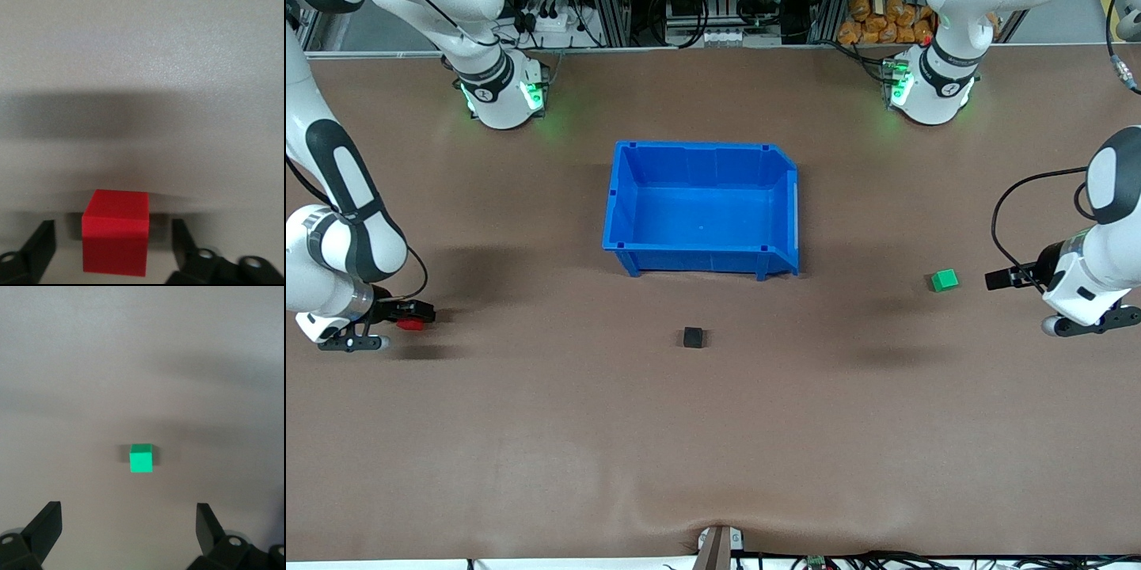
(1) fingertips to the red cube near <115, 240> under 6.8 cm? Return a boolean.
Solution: true
